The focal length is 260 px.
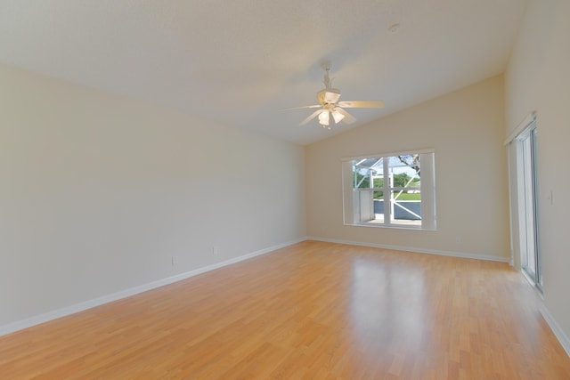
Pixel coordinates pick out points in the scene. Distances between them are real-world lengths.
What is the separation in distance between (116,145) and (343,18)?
292 cm

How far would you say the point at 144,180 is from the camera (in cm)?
339

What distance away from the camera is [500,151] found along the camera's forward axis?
4320 mm

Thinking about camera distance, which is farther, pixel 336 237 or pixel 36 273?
pixel 336 237

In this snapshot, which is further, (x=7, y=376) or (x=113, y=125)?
(x=113, y=125)

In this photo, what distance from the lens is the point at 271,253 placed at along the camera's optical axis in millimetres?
5242

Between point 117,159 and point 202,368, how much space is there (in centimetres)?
258

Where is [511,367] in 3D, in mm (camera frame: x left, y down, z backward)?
(-1557, 1224, -1756)

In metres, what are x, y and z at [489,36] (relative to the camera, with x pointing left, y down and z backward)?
(-2.54, -1.91, -3.18)

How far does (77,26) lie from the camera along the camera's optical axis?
6.71 ft

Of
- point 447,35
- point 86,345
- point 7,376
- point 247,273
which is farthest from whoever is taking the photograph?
point 247,273

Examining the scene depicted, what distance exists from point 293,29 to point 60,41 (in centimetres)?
203

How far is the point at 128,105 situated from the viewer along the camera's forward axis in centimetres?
326

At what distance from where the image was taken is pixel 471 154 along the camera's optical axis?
4562mm

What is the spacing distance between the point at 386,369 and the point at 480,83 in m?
4.94

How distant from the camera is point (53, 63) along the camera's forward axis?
246cm

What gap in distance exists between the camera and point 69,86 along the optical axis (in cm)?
279

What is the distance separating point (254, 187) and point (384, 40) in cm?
326

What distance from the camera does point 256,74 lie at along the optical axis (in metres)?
3.09

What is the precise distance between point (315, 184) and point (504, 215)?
3707 mm

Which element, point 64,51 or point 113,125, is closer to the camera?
point 64,51

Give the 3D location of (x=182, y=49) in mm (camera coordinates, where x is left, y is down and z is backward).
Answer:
(992, -1357, -2465)

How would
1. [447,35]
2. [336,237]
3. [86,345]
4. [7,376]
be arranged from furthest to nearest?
[336,237] > [447,35] > [86,345] > [7,376]
